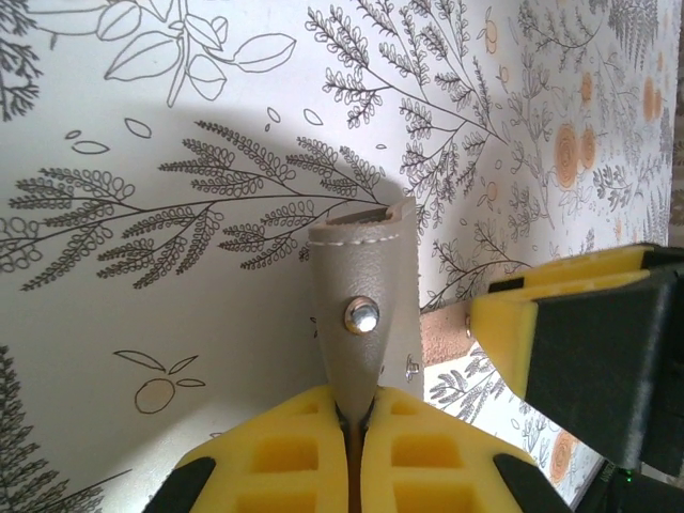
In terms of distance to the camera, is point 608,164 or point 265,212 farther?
point 608,164

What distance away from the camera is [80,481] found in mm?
83

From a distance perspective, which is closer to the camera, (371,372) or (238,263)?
(371,372)

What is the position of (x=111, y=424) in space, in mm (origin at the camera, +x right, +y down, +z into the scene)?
(-49, 35, 87)

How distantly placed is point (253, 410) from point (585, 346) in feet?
0.331

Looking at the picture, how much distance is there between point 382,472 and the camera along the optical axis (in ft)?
0.191

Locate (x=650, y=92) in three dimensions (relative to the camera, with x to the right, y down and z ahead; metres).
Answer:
(0.287, -0.156, 0.389)

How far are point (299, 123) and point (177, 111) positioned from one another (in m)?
0.034

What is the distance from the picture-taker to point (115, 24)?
82 mm

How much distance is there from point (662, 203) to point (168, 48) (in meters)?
0.544

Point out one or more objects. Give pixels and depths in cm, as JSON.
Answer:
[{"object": "card holder", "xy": [358, 310], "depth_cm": 7.2}]

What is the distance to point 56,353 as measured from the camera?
79 millimetres

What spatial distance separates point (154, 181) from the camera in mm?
89

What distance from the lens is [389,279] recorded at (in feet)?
0.249

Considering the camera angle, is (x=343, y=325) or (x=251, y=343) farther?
(x=251, y=343)

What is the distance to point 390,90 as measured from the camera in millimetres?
140

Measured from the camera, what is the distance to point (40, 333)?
77 mm

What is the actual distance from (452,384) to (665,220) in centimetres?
46.0
